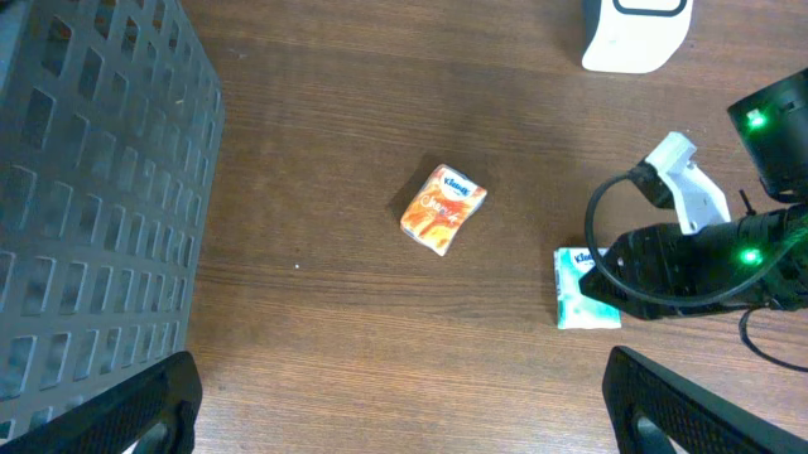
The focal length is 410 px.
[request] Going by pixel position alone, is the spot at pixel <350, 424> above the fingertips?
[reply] no
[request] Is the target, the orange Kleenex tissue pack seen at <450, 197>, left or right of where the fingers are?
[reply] right
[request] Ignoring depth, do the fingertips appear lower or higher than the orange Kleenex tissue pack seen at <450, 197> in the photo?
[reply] lower
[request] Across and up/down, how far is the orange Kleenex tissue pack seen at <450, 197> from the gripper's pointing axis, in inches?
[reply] 1.7 right and 3.0 down
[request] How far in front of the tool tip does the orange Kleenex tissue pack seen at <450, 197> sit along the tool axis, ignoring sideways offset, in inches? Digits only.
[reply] 11.8
